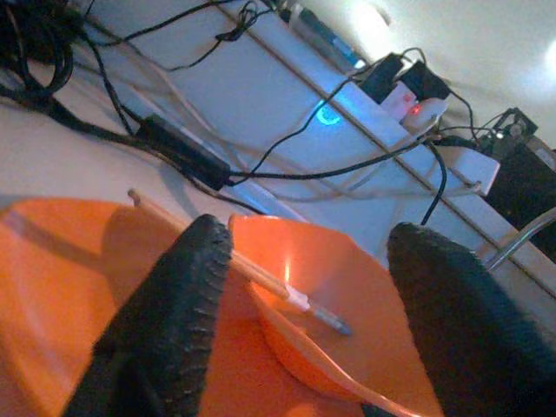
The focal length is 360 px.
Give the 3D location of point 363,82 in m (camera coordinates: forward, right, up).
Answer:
(0.569, 0.138, 0.211)

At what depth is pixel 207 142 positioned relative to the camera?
1.732 feet

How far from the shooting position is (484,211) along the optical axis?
54.9cm

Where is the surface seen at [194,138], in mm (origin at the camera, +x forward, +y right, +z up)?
(525, -127, 110)

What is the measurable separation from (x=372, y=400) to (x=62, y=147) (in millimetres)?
314

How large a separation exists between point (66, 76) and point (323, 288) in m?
0.315

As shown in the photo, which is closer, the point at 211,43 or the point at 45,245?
the point at 45,245

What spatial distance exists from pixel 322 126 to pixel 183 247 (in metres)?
0.470

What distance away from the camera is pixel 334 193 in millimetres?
556

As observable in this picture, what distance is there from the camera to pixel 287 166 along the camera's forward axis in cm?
54.0

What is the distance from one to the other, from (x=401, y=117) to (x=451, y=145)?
91 mm

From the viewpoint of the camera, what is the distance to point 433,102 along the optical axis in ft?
1.797

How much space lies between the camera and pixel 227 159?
53.5 cm

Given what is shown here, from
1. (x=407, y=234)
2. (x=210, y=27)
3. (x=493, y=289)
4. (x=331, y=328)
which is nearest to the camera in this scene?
(x=493, y=289)

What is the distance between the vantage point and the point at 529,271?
0.582m

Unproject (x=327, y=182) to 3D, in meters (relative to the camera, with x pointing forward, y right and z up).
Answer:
(0.548, 0.077, 0.047)

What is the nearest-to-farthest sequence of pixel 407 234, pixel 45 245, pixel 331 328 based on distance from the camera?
pixel 407 234 < pixel 45 245 < pixel 331 328

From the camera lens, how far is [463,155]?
51.5 cm

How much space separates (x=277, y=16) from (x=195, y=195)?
10.55 inches

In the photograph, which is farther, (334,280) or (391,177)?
(391,177)

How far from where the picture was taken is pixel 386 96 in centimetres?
57.3

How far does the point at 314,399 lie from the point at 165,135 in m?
0.368

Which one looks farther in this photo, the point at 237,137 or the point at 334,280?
the point at 237,137
